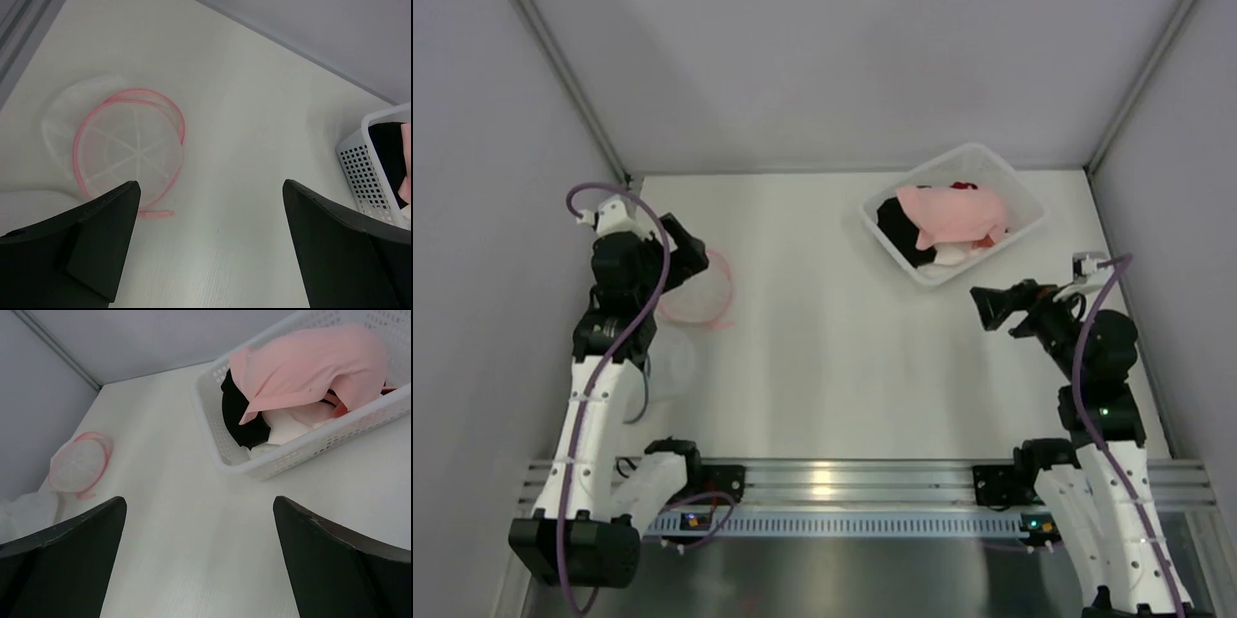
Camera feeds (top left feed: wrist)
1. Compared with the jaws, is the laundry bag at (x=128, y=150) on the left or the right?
Left.
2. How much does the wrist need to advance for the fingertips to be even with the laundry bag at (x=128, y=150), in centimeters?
17.1 centimeters.
